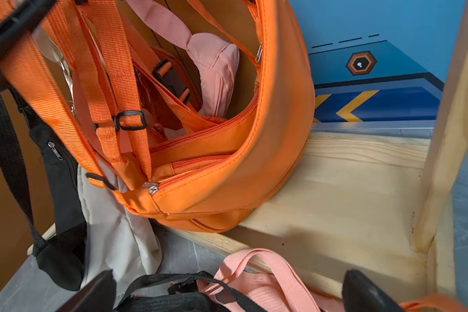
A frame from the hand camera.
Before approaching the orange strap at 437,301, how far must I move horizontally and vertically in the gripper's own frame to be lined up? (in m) right by 0.191, down by 0.123
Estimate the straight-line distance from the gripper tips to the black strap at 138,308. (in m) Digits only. 0.278
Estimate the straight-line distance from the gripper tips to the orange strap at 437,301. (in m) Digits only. 0.238
